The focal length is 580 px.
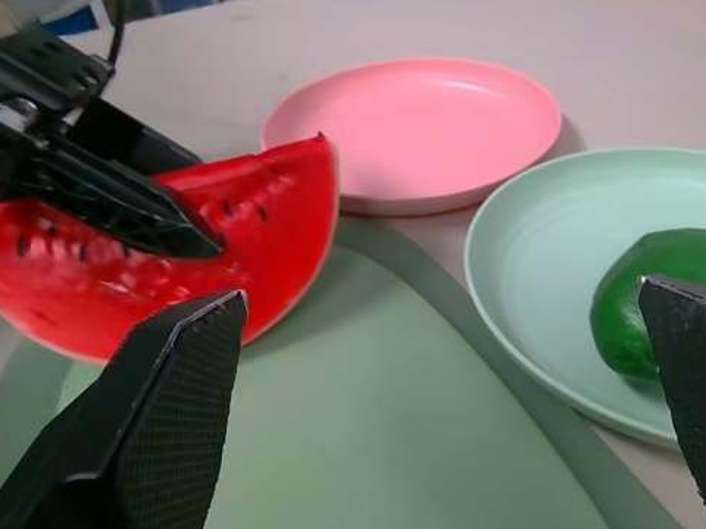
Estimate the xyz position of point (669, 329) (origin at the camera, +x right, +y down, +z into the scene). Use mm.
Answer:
(51, 11, 89)

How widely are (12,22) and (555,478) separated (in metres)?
0.24

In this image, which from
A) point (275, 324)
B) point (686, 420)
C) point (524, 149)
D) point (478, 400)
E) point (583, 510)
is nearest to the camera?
point (686, 420)

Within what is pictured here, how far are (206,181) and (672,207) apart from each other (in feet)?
0.77

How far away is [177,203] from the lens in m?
0.23

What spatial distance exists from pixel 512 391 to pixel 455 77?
0.978 feet

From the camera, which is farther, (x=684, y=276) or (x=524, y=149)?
(x=524, y=149)

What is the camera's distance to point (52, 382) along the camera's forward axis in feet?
0.85

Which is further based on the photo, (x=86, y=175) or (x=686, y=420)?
(x=86, y=175)

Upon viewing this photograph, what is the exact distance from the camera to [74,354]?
9.15 inches

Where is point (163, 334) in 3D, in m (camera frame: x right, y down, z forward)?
(-0.024, 0.009, 0.076)

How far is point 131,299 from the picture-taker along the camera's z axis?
0.776ft

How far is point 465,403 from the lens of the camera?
22.3cm

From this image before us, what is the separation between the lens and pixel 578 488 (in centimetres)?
19.1

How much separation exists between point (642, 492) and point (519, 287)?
104mm

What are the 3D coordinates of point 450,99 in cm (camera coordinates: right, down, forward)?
(7.3, -12.3, 42.7)

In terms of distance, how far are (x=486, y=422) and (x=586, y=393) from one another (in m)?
0.04

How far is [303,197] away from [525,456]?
0.14 m

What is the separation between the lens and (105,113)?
28.0 centimetres

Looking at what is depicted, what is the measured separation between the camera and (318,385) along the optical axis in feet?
0.79

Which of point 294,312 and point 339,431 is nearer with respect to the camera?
point 339,431

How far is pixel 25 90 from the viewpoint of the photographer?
0.20 m

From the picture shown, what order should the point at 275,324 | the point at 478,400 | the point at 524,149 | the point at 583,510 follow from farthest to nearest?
the point at 524,149 > the point at 275,324 > the point at 478,400 > the point at 583,510
